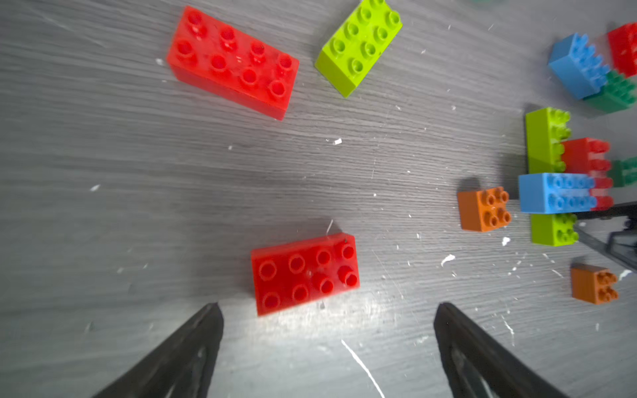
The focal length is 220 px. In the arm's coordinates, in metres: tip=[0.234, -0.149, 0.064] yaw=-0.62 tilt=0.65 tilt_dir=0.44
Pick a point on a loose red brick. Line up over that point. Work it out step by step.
Loose red brick: at (305, 273)
Spot straight below the gripper: (305, 293)
Offset right in the image ~ 0.001 m
Offset up in the image ~ 0.009 m
Image right, in the arm's axes = (cos(yaw), sin(yaw)) = (cos(-0.62), sin(-0.62)) = (0.814, -0.581)
Image up, in the arm's axes = (-sin(yaw), cos(yaw)) = (0.581, 0.814)
Move = offset right * image right + offset up * image up = 0.001 * (0.814, -0.581) + 0.009 * (0.581, 0.814) = (0.006, 0.007) m
New position = tip + move = (0.234, -0.149) + (0.006, 0.007) = (0.240, -0.142) m
Distance to move = sqrt(0.006**2 + 0.007**2) = 0.009 m
Already lined up (within 0.02 m)? 0.009 < 0.02, so yes
